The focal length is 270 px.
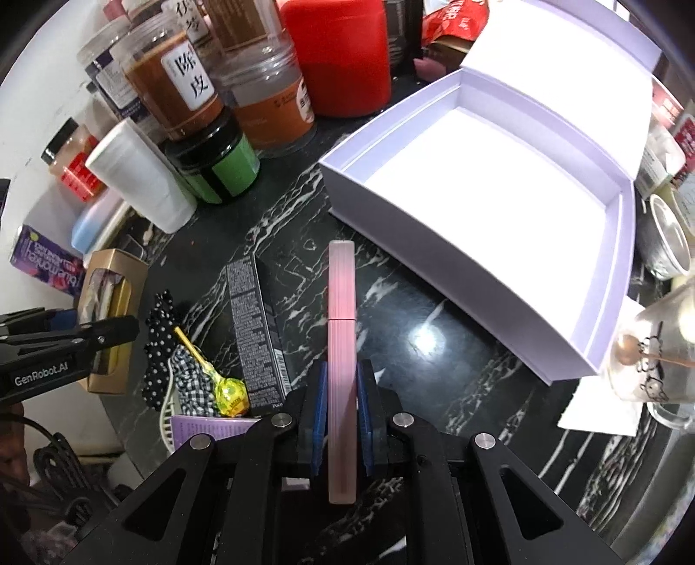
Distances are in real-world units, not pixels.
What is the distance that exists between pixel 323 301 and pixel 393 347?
59 millimetres

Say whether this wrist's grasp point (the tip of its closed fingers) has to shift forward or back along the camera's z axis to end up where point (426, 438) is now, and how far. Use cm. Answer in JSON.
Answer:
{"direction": "back", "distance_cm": 6.4}

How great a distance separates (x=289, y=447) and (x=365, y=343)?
114 millimetres

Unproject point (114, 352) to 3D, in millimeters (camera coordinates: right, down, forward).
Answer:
(-159, 40, 134)

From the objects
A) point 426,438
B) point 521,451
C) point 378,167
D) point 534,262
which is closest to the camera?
point 426,438

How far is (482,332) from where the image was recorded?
16.6cm

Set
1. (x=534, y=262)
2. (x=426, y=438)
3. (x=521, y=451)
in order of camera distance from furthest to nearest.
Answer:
(x=534, y=262)
(x=521, y=451)
(x=426, y=438)

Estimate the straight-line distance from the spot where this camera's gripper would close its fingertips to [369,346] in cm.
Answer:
5.0

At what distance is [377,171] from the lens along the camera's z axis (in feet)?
0.702

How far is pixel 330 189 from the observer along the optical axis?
180mm

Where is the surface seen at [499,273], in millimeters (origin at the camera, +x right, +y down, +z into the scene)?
(116, -17, 173)

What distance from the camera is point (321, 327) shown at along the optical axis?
0.185 metres

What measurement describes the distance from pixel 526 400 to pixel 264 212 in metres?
0.261

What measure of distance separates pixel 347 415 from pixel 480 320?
0.112 metres

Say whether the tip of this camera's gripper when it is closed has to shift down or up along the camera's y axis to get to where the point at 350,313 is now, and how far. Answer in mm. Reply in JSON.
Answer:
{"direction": "up", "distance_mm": 29}

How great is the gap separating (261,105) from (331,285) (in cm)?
18.3

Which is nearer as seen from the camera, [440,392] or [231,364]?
[440,392]

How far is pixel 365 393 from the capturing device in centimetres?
9.1

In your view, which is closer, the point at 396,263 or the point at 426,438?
the point at 426,438

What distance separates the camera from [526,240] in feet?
0.581

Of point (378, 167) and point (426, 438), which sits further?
point (378, 167)

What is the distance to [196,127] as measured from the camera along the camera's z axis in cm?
16.5

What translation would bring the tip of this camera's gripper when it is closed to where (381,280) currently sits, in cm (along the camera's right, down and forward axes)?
(2.7, -4.8, 6.0)

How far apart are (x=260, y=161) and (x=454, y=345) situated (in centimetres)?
25.4

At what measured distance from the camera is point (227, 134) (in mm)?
180

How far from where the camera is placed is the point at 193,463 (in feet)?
0.171

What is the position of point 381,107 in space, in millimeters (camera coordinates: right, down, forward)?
(45, -213, 246)
